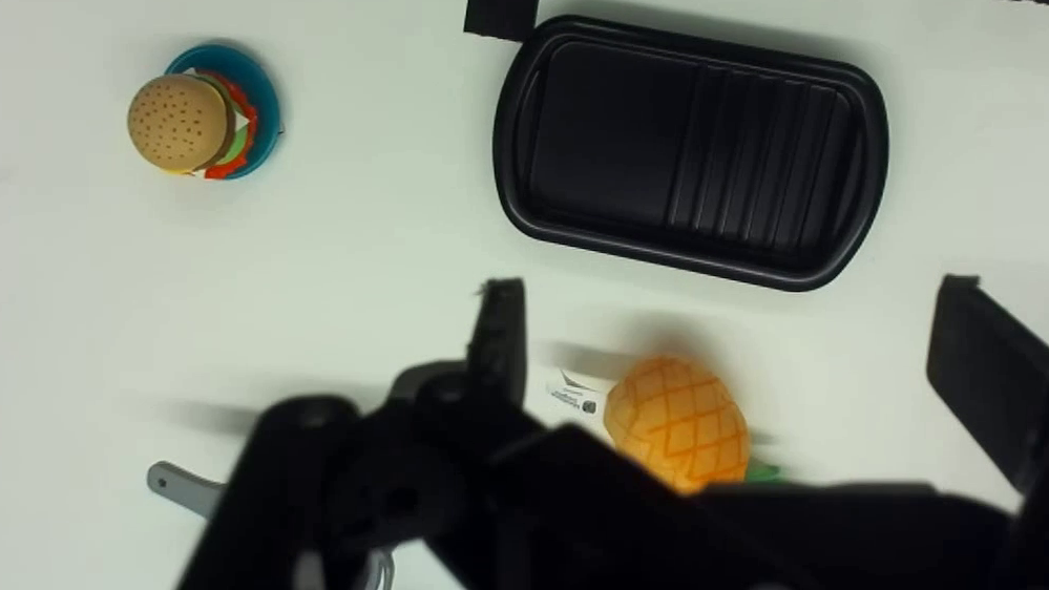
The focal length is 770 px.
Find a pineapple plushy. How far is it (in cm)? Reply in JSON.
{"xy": [673, 418], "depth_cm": 49.3}
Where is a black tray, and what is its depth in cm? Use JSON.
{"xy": [692, 147], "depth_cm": 53.2}
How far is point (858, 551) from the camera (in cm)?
8.6
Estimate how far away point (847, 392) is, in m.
0.553
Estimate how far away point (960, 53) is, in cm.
50.3
